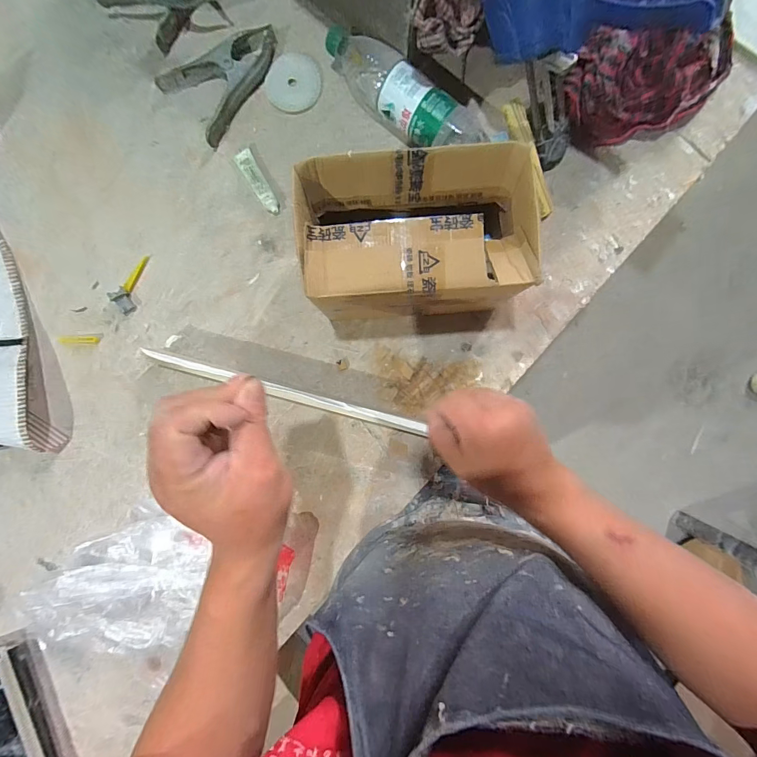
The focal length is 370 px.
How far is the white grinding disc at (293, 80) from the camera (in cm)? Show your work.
Opposite edges: (292, 52), (292, 114)
Real size ≈ 8.4 cm
Size in pixels = 114 − 52 = 62 px
Depth = focal length × real size / size in pixels = 370 × 8.4 / 62 = 50.1 cm
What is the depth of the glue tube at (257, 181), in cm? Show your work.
Opposite edges: (240, 150), (276, 215)
Real size ≈ 10.0 cm
Size in pixels = √((276 − 240)² + (215 − 150)²) = 74 px
Depth = focal length × real size / size in pixels = 370 × 10.0 / 74 = 50.0 cm
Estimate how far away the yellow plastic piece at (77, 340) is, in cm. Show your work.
Opposite edges: (59, 340), (100, 340)
Real size ≈ 5.6 cm
Size in pixels = 100 − 59 = 41 px
Depth = focal length × real size / size in pixels = 370 × 5.6 / 41 = 50.5 cm
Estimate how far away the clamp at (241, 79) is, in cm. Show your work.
Opposite edges: (270, 25), (214, 149)
Real size ≈ 18.1 cm
Size in pixels = √((270 − 214)² + (149 − 25)²) = 136 px
Depth = focal length × real size / size in pixels = 370 × 18.1 / 136 = 49.2 cm
